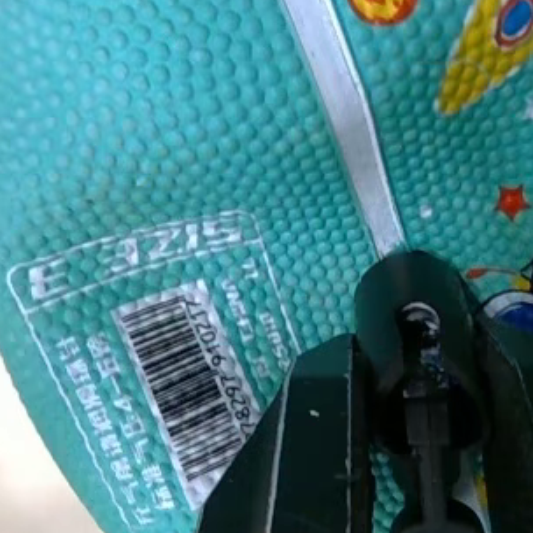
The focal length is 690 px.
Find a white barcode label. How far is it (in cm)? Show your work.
Position in the image: (204, 409)
Edge pixels: (153, 409), (242, 373)
Apparent span = √((242 − 153)² + (409 − 373)²) = 96 px
Actual span ≈ 1.3 cm
Distance from the camera = focal length × actual span ÷ apparent span = 690 × 1.3 ÷ 96 = 9.3 cm
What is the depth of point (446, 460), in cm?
8.8
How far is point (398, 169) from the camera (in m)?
0.097
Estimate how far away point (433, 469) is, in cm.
8.5
